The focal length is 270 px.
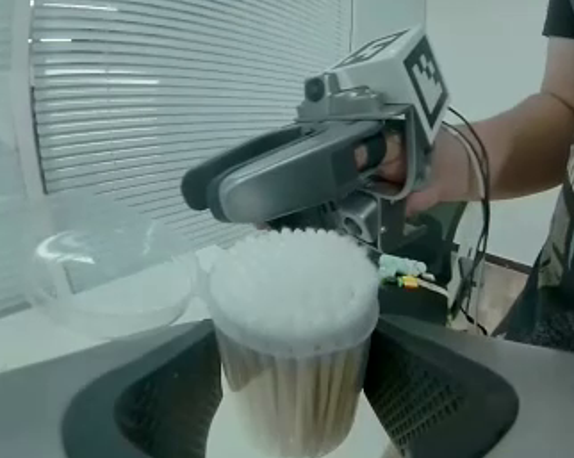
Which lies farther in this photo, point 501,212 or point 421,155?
point 501,212

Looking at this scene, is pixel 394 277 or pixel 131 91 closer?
pixel 131 91

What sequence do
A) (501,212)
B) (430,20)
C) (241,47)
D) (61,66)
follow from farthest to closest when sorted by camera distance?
1. (501,212)
2. (430,20)
3. (241,47)
4. (61,66)

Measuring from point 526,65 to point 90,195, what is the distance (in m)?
2.40

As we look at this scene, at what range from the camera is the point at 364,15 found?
0.93 metres

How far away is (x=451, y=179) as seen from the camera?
0.21 metres

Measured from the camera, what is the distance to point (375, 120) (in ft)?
0.49

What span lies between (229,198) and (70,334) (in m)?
0.52

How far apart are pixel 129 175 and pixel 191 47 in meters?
0.34

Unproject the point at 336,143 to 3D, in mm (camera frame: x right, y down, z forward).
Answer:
(25, -44, 132)

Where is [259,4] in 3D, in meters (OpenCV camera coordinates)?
(-0.080, -0.631, 0.603)

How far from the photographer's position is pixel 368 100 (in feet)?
0.52

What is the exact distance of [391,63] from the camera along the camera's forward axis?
0.14 metres

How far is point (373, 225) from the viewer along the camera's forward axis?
189mm

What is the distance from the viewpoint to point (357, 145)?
0.14 m

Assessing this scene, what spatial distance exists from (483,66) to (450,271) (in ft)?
4.79

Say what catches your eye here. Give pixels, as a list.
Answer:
- smooth white worktop (8, 346)
- clear cylindrical cotton swab container (286, 332)

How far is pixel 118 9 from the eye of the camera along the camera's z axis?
0.38 m
